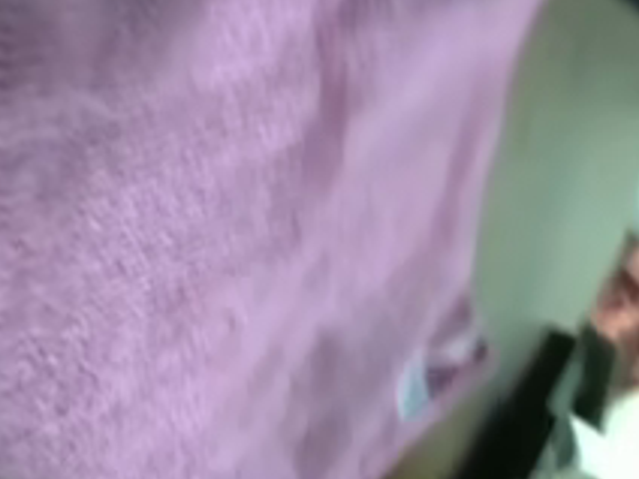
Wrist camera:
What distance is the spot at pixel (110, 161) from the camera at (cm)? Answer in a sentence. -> I'd say 12.7 cm.
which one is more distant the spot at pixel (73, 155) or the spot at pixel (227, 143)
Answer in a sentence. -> The farther one is the spot at pixel (227, 143).
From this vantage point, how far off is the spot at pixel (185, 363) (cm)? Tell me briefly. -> About 16.3 cm from the camera.
